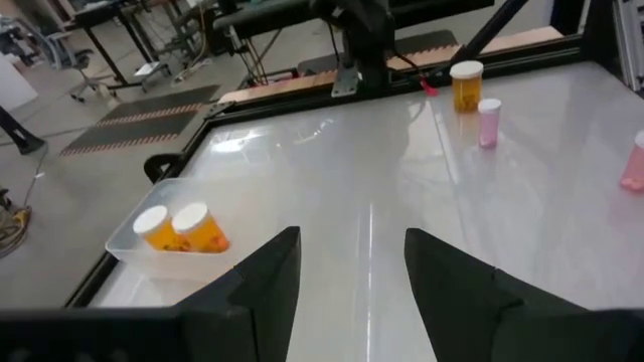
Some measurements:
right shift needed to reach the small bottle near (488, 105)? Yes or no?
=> Yes.
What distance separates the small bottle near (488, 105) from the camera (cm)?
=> ~42.1 centimeters.
